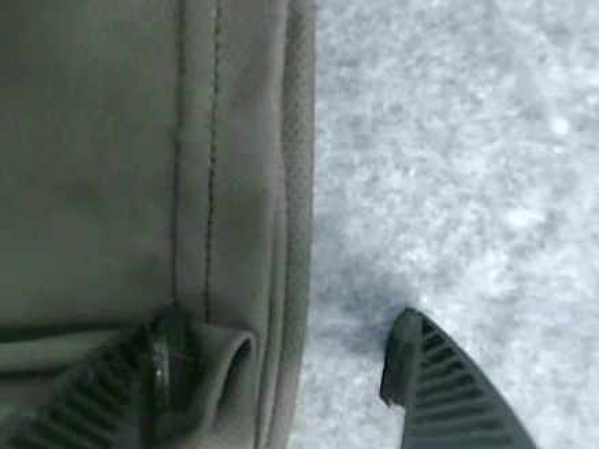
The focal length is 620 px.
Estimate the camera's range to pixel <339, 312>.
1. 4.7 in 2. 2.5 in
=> 1
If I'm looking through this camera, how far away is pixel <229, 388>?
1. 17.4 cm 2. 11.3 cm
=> 2
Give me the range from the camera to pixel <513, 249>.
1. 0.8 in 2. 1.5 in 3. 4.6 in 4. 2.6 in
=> 3
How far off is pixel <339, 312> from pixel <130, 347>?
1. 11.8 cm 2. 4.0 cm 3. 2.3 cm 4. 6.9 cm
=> 2
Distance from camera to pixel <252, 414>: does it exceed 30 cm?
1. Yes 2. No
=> 2
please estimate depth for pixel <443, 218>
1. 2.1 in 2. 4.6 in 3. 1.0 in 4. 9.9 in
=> 2
